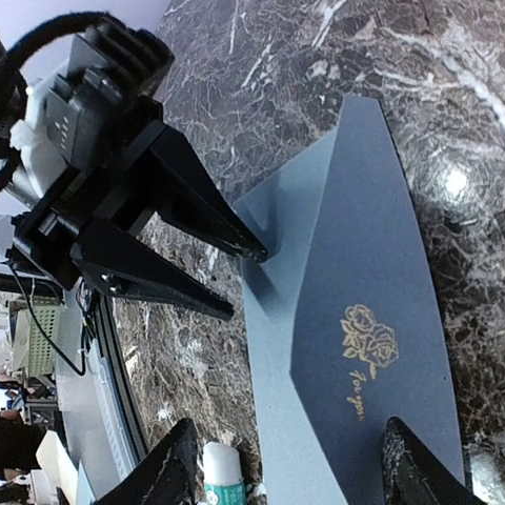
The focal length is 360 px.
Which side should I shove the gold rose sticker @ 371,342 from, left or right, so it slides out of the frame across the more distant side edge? Right
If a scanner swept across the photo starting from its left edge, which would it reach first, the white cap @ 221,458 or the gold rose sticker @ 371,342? The white cap
